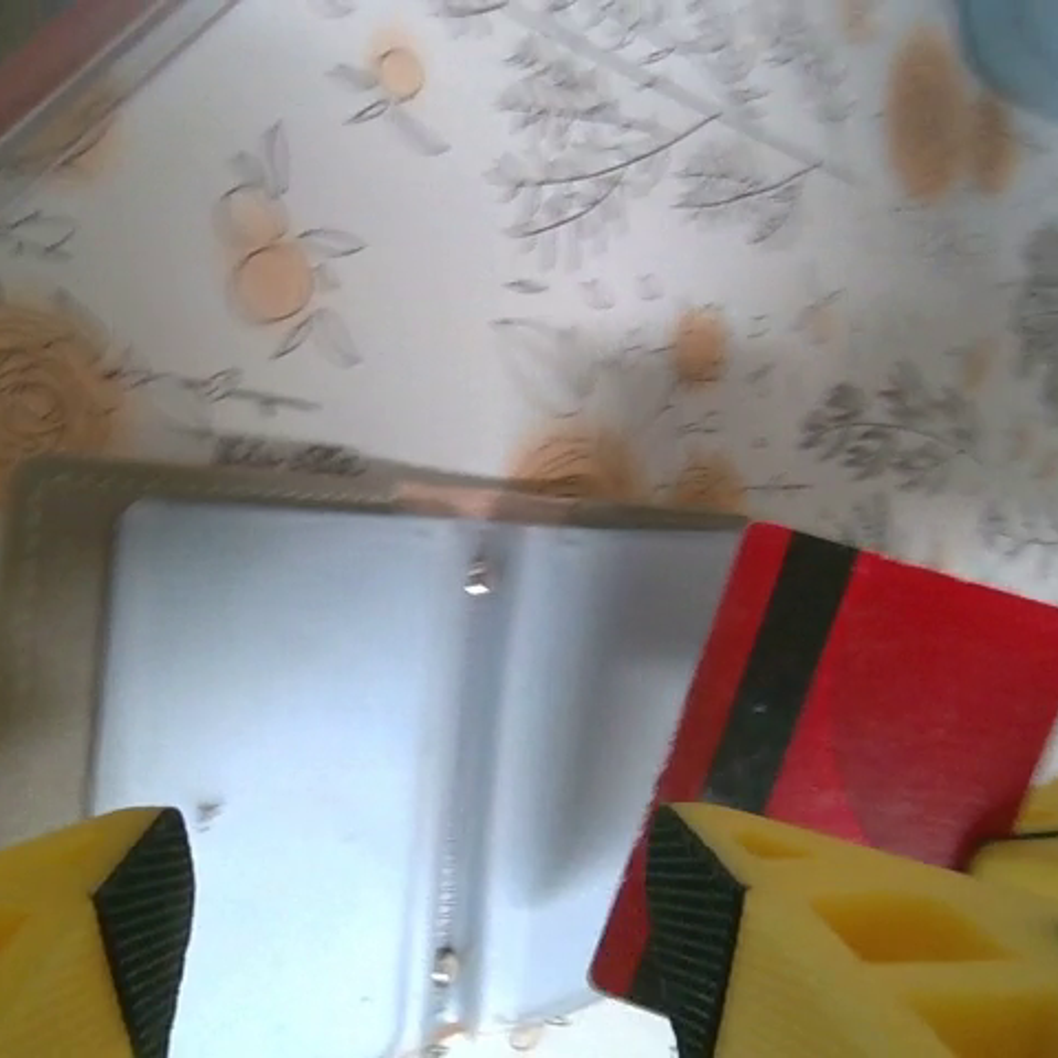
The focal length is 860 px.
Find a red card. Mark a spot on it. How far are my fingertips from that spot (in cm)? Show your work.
Where the fingertips would meet: at (418, 844), depth ≈ 9.4 cm
Red card: at (876, 699), depth ≈ 13.5 cm
Forward = object depth − fingertip depth = 13.5 − 9.4 = 4.1 cm
Right of the fingertips ≈ 7.3 cm
Down from the fingertips ≈ -0.7 cm
Straight-line distance = √(forward² + right² + down²) = √(4.1² + 7.3² + (-0.7)²) = 8.4 cm
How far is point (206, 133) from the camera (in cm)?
12.3
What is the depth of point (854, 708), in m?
0.136
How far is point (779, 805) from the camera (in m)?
0.138
